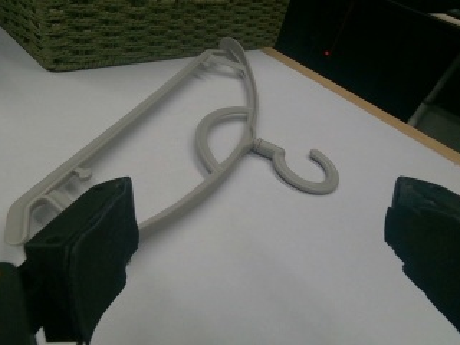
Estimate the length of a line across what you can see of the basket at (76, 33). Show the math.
True size ≈ 37.6 cm
Edge pixels: (10, 35), (276, 35)
Size in the image = 276 − 10 = 266 px
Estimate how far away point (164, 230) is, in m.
0.197
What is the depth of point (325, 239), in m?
0.229
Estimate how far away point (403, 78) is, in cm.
156.0
